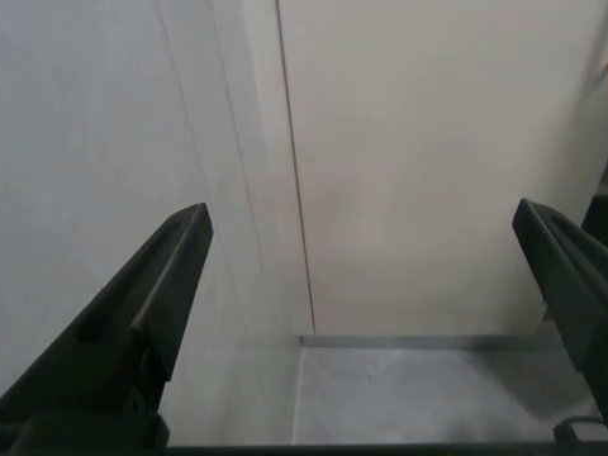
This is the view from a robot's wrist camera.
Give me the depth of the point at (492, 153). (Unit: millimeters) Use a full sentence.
The depth of the point at (492, 153) is 488 mm.
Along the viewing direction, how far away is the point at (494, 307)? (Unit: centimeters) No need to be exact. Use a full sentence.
The estimated depth of the point at (494, 307) from the camera is 65 cm.
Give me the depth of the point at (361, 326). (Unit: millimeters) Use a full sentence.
Measured from the camera, the point at (361, 326) is 696 mm away.
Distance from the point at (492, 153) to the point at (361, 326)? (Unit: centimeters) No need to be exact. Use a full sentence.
The Euclidean distance from the point at (361, 326) to the point at (492, 153) measures 36 cm.
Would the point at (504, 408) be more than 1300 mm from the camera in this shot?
No
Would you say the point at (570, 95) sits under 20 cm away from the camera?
No
